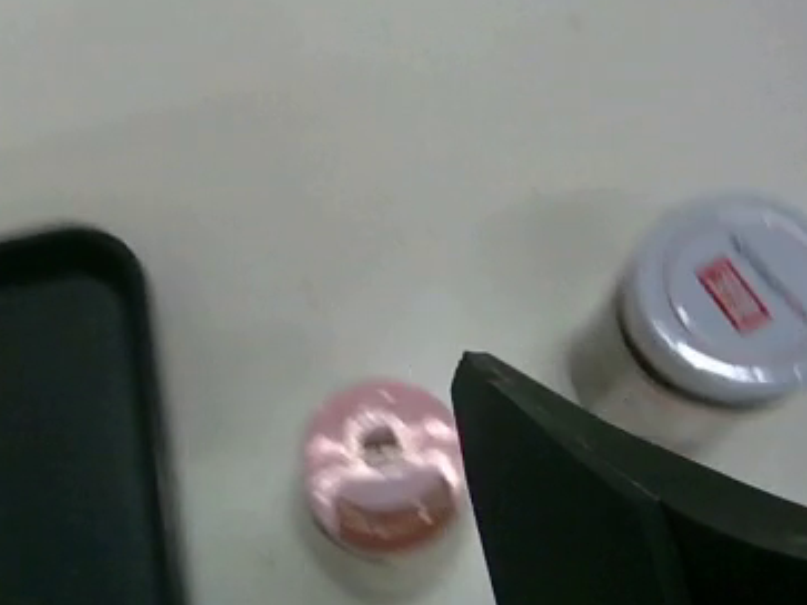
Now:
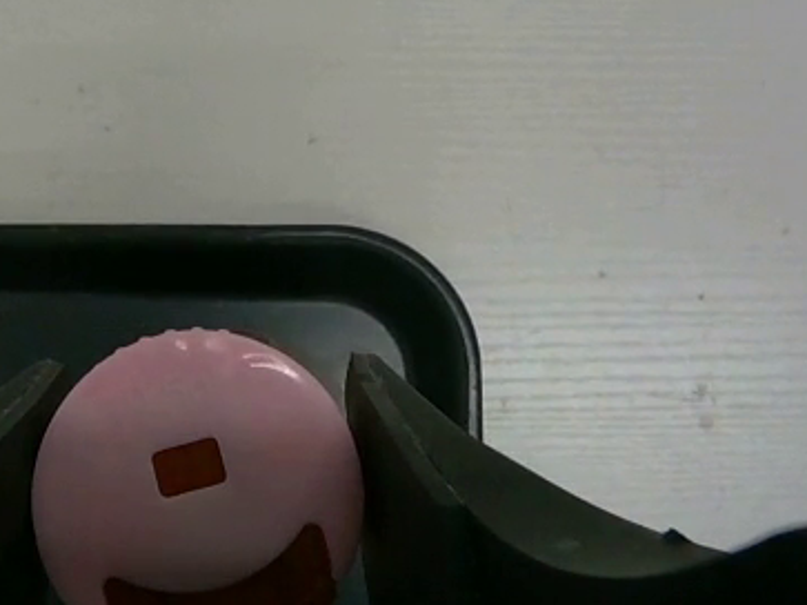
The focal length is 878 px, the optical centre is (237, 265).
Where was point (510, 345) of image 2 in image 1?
[188, 282]
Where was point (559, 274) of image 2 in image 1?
[215, 232]
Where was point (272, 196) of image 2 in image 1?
[32, 223]
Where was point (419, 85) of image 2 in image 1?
[117, 136]
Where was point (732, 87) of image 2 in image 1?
[311, 97]
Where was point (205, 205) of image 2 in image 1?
out of view
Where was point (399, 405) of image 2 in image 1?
on the gripper
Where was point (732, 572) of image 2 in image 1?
on the gripper
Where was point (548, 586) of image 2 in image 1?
on the gripper
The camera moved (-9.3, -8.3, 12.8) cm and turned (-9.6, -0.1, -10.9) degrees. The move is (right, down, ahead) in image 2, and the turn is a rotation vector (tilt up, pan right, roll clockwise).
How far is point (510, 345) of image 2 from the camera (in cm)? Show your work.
In image 1: (188, 282)
Lens distortion: small
With the camera's turn undone = (188, 282) rotated by (9.6, 0.1, 10.9) degrees = (201, 125)
Disparity in x = 201 - 510 = -309 px
Pixels from centre = 201 - 237 = -36 px
Depth = (focal length * move right - pixels from centre * move ahead) / disparity = (878 * (-9.3) - (-36) * 12.8) / (-309) = (-8165.4 - (-460.8)) / (-309) = -7704.6 / (-309) = 24.9 cm
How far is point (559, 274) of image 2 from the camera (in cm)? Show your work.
In image 1: (215, 232)
Lens distortion: small
With the camera's turn undone = (215, 232) rotated by (9.6, 0.1, 10.9) degrees = (237, 80)
Disparity in x = 237 - 559 = -322 px
Pixels from centre = 237 - 237 = 0 px
Depth = (focal length * move right - pixels from centre * move ahead) / disparity = (878 * (-9.3) - 0 * 12.8) / (-322) = (-8165.4 - 0) / (-322) = -8165.4 / (-322) = 25.4 cm
